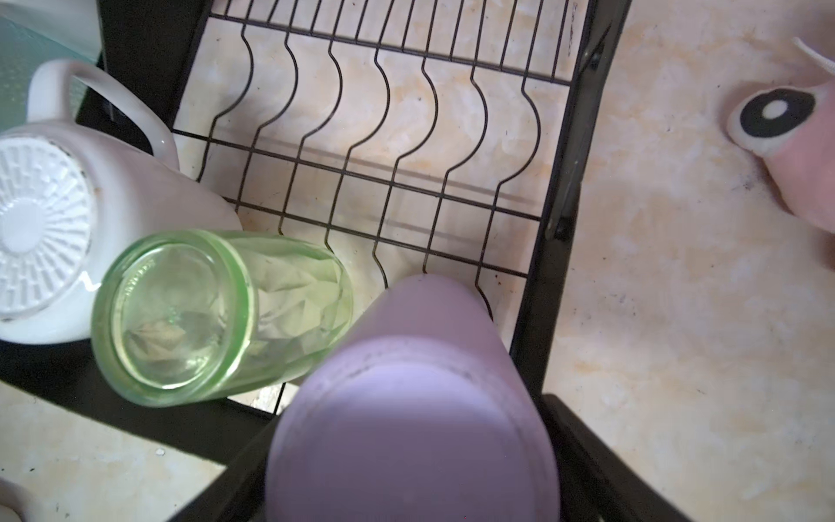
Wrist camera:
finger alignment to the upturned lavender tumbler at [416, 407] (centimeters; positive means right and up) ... [-0.1, 3.4]
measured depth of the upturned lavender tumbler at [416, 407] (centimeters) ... 6.1
